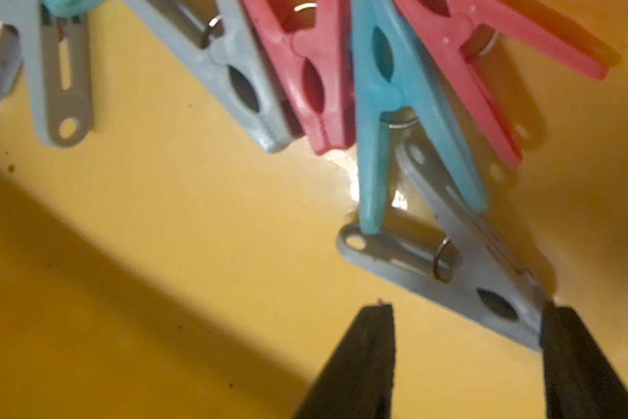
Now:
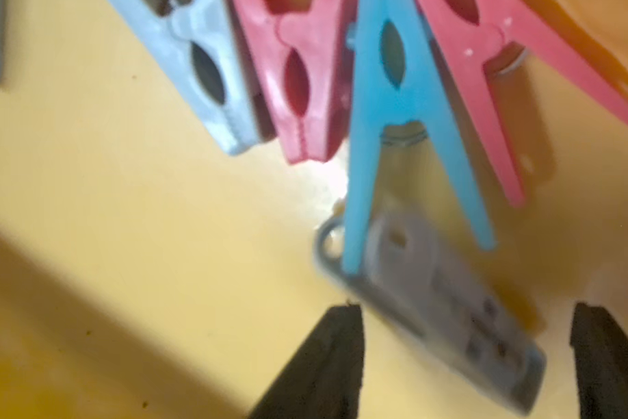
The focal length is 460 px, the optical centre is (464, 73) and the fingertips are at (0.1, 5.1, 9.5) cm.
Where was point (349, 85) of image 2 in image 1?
[353, 83]
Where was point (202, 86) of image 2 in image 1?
[240, 100]
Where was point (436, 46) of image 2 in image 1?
[417, 40]
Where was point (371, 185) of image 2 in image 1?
[382, 164]
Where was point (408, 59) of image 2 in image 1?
[394, 55]
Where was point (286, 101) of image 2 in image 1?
[307, 103]
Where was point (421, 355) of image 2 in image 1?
[457, 317]
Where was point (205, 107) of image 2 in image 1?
[245, 116]
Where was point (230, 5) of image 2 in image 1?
[253, 31]
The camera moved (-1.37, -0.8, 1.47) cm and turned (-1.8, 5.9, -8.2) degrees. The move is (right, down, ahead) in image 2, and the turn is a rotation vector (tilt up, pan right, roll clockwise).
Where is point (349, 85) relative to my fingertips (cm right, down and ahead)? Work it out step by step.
Same point in image 1: (353, 83)
Lens distortion: small
With the camera's turn undone = (353, 83) rotated by (1.8, -5.9, 8.2) degrees = (302, 49)
Parallax in x = 302 − 349 = -47 px
Pixels from centre = 302 − 464 = -162 px
Depth = (focal length × move right − pixels from centre × move ahead) / parallax = (460 × (-1.37) − (-162) × 1.47) / (-47) = (-630.2 − (-238.14)) / (-47) = -392.06 / (-47) = 8.3 cm
Right of the camera = (x − centre x) × depth / focal length = (349 − 464) × 8.3 / 460 = -2.1 cm
Down from the camera = (y − centre y) × depth / focal length = (85 − 73) × 8.3 / 460 = 0.2 cm
Offset = (right, down, depth) − fingertips = (-2.1, 0.2, 8.3) − (0.1, 5.1, 9.5) = (-2.2, -4.9, -1.2) cm
Is that point where the fingertips would close? no
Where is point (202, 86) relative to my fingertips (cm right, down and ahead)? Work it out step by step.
Same point in image 1: (240, 100)
Lens distortion: small
With the camera's turn undone = (240, 100) rotated by (1.8, -5.9, 8.2) degrees = (178, 49)
Parallax in y = 49 − 86 = -37 px
Pixels from centre = 49 − 73 = -24 px
Depth = (focal length × move down − pixels from centre × move ahead) / parallax = (460 × (-0.8) − (-24) × 1.47) / (-37) = (-368 − (-35.28)) / (-37) = -332.72 / (-37) = 9.0 cm
Right of the camera = (x − centre x) × depth / focal length = (202 − 464) × 9.0 / 460 = -5.1 cm
Down from the camera = (y − centre y) × depth / focal length = (86 − 73) × 9.0 / 460 = 0.3 cm
Offset = (right, down, depth) − fingertips = (-5.1, 0.3, 9.0) − (0.1, 5.1, 9.5) = (-5.2, -4.8, -0.5) cm
Is that point where the fingertips would close? no
